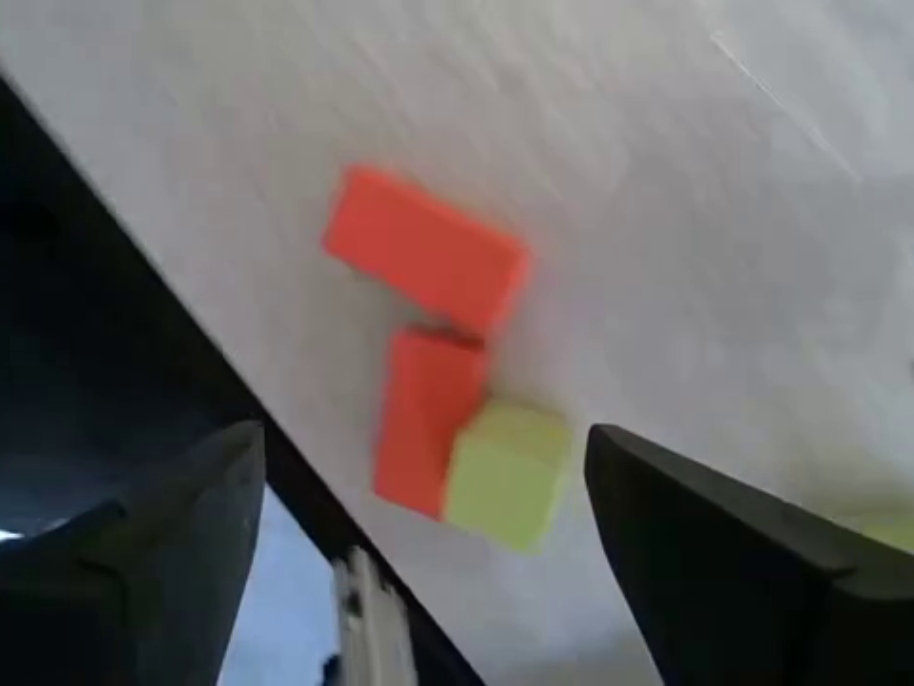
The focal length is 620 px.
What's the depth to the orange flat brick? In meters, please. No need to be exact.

about 0.19 m

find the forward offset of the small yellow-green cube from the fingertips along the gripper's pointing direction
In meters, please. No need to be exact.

about 0.06 m

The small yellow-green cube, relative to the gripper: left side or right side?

right

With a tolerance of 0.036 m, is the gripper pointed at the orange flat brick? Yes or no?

yes

